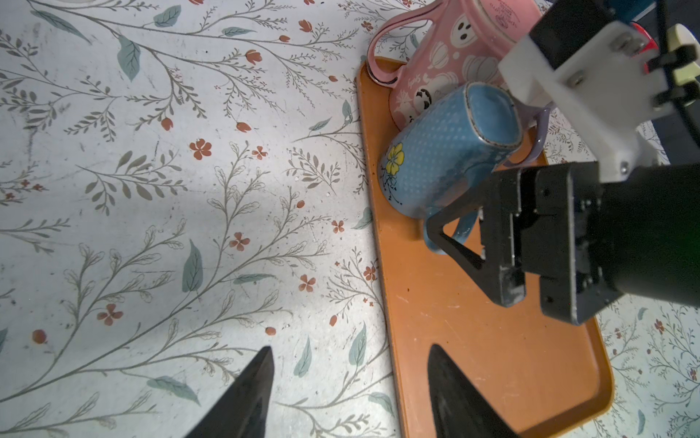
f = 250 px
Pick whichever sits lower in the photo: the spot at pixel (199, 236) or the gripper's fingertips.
In the photo, the gripper's fingertips appear lower than the spot at pixel (199, 236).
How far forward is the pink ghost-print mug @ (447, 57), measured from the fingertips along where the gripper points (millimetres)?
169 mm forward.
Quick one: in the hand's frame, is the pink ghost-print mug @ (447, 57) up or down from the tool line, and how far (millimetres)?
Shift 108 mm up.
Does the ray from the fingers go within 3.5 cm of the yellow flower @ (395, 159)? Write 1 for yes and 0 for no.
0
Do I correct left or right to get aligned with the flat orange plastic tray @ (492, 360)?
I'm going with right.
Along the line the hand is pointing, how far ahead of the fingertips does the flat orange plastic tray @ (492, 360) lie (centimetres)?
9.4 cm or so.
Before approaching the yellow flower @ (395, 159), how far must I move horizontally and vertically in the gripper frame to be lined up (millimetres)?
Go 42 mm right and 35 mm up.
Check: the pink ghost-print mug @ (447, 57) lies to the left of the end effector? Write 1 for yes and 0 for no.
0
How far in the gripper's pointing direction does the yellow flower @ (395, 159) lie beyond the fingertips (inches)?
Roughly 6.0 in.
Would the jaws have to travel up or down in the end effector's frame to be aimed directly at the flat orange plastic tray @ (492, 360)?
It's down in the gripper's frame.
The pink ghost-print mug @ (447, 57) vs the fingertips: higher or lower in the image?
The pink ghost-print mug @ (447, 57) is higher in the image.
